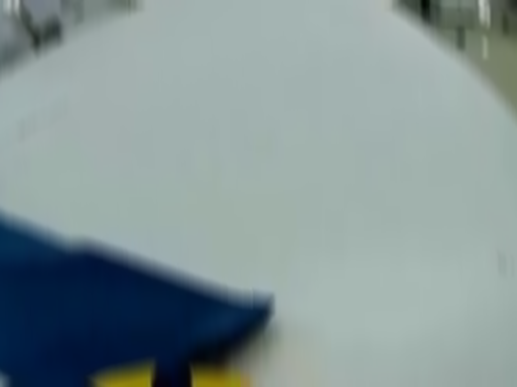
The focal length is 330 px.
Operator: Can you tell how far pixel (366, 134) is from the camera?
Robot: 213 millimetres
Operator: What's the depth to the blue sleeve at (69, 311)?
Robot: 162 millimetres
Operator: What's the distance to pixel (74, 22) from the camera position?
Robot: 1885 millimetres
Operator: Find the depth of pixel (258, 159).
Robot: 218 millimetres
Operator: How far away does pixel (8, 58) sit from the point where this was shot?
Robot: 2301 millimetres
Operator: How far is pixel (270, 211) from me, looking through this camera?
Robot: 186 millimetres
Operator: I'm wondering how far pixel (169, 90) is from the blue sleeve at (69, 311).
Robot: 239 millimetres
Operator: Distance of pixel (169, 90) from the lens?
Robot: 323 millimetres
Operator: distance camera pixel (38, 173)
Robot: 286 millimetres
